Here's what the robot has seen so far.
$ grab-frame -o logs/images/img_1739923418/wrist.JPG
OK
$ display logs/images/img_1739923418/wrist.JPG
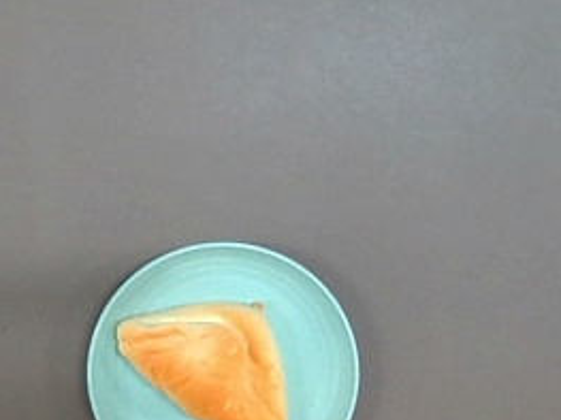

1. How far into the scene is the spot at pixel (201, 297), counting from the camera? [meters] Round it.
0.61 m from the camera.
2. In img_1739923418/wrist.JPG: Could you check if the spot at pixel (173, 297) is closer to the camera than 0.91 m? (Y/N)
Y.
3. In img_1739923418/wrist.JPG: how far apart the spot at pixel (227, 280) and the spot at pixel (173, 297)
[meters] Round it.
Roughly 0.04 m.
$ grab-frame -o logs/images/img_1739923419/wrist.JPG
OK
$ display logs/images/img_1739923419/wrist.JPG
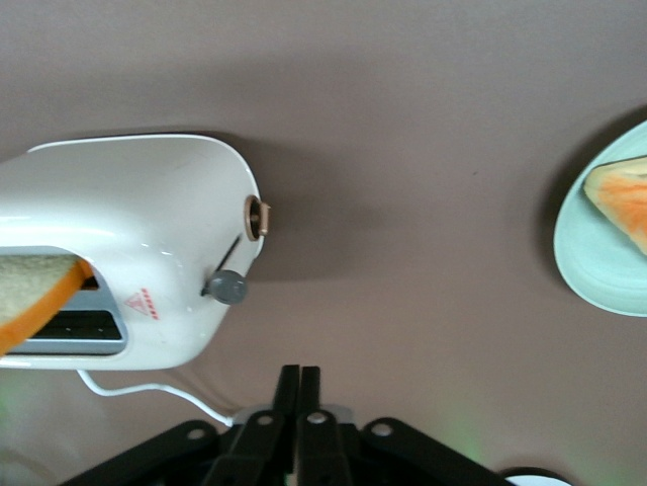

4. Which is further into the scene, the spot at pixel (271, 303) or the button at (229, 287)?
It's the spot at pixel (271, 303).
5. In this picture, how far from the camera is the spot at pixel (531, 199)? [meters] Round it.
Roughly 0.34 m from the viewpoint.
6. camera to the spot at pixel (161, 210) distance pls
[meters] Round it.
Somewhere near 0.23 m.
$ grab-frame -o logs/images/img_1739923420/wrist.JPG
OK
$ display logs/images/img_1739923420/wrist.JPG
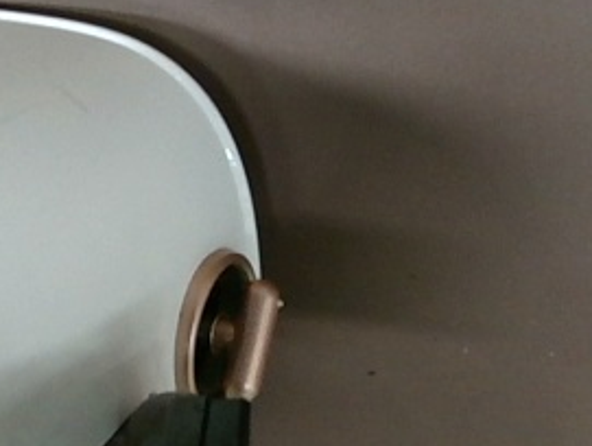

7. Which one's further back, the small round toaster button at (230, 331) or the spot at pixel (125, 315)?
That's the small round toaster button at (230, 331).
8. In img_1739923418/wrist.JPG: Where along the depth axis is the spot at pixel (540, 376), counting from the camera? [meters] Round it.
It's roughly 0.64 m from the lens.
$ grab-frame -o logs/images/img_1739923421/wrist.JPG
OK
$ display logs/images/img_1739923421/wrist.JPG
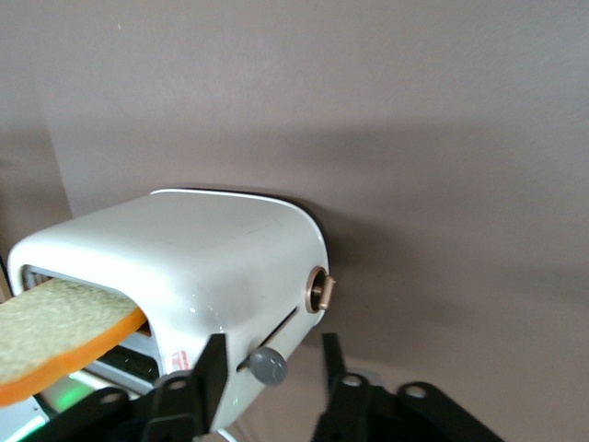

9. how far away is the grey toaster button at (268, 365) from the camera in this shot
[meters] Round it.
The camera is 0.21 m from the grey toaster button at (268, 365).
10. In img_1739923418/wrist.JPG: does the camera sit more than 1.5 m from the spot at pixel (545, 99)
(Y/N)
N.
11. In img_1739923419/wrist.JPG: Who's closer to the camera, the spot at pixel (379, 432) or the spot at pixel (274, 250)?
It's the spot at pixel (379, 432).
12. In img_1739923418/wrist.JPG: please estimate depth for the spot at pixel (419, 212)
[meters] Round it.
Somewhere near 0.62 m.
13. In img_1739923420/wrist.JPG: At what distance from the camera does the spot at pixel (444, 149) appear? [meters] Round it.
It's 0.21 m away.
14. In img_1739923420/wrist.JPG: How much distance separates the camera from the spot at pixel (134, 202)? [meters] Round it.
That's 0.18 m.
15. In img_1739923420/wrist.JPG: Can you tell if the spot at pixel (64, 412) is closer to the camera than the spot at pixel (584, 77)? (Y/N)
Y.
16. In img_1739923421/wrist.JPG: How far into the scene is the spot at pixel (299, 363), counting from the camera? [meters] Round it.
It's roughly 0.39 m from the lens.
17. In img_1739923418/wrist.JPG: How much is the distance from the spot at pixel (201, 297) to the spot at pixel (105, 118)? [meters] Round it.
Roughly 0.15 m in a straight line.
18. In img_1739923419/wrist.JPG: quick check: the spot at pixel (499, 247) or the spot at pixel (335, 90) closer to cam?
The spot at pixel (335, 90) is in front.
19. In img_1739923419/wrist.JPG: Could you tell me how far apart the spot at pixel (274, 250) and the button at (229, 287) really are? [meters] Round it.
My estimate is 0.16 m.
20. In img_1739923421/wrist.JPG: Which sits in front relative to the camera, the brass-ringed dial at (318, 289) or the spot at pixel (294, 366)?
That would be the brass-ringed dial at (318, 289).
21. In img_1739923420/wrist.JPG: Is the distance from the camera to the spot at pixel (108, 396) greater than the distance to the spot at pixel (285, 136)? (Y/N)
N.
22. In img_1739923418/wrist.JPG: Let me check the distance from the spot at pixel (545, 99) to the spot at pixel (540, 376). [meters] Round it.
Straight line: 0.21 m.
